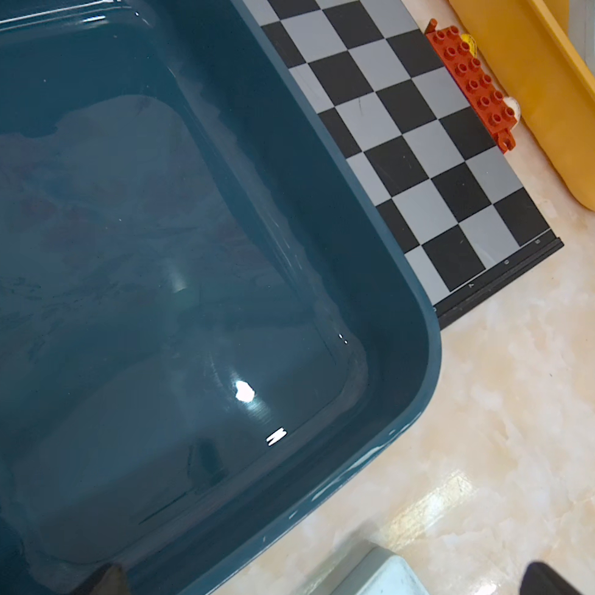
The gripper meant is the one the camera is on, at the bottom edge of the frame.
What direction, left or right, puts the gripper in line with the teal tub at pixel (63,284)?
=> Left
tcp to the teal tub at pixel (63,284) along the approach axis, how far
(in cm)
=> 16.4cm
